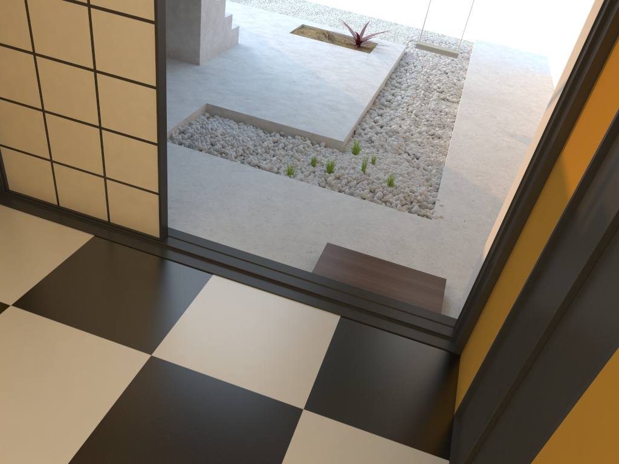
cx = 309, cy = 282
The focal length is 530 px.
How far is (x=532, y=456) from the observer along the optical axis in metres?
1.21

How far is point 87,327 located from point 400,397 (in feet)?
4.42

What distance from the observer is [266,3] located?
786 centimetres

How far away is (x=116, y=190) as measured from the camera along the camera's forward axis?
266cm

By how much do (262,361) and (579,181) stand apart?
1366mm

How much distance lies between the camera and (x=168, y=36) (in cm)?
502

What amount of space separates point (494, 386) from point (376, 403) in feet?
1.74

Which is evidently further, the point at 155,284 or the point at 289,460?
the point at 155,284

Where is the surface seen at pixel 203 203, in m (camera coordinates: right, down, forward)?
(-0.67, -0.50, 3.36)

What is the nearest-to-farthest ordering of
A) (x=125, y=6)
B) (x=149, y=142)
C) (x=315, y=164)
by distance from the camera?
(x=125, y=6) < (x=149, y=142) < (x=315, y=164)

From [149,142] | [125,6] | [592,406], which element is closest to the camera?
[592,406]

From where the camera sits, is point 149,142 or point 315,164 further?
point 315,164

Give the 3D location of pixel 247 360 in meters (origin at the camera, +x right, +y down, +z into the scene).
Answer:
(-0.26, 0.33, 2.25)

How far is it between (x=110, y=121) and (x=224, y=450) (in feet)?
5.10

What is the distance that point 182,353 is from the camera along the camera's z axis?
222cm

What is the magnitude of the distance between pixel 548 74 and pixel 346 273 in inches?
230

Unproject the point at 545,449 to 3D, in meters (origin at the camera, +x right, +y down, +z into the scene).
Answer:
(0.51, 0.36, 1.15)

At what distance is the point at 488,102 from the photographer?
5.81m

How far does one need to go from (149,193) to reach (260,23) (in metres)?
4.82

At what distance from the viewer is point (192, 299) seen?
2.48 metres

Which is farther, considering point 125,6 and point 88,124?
point 88,124

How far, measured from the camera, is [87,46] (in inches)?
88.6

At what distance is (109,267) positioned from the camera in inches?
101
